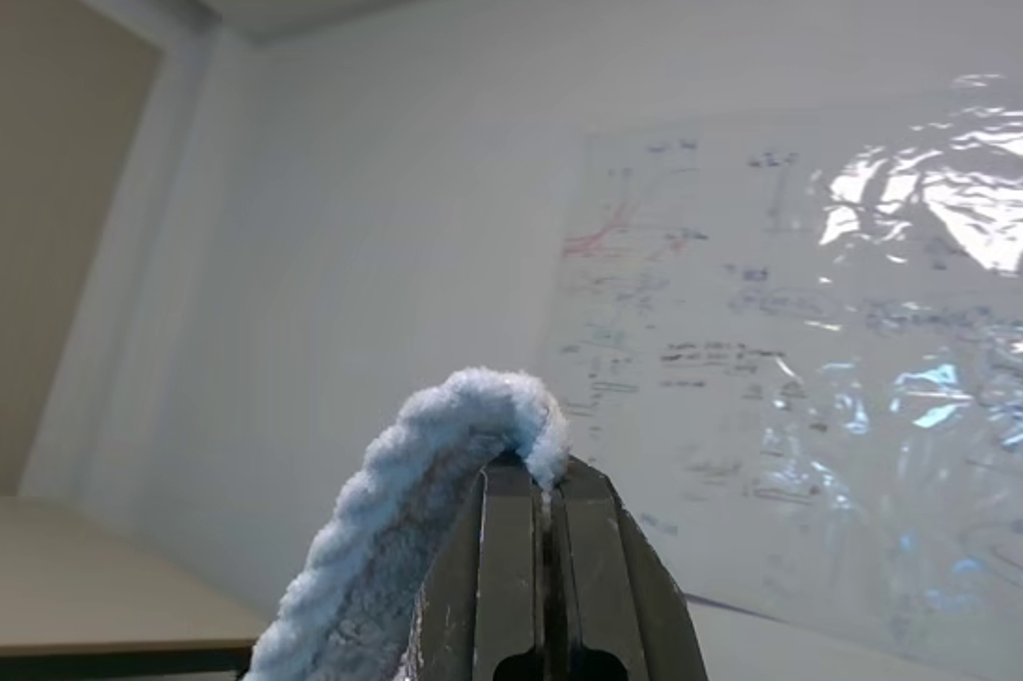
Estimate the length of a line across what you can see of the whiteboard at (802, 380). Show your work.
Actual span ≈ 94.4 cm
Edge pixels: (802, 112), (802, 624)
Span in the image = 624 - 112 = 512 px
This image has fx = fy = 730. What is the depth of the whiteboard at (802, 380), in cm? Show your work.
Distance = focal length × actual span / span in the image = 730 × 94.4 / 512 = 134.6 cm
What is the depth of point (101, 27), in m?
2.316
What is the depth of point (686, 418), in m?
1.381
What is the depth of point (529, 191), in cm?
171.2
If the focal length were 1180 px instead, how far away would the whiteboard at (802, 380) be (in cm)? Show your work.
Distance = focal length × actual span / span in the image = 1180 × 94.4 / 512 = 217.6 cm
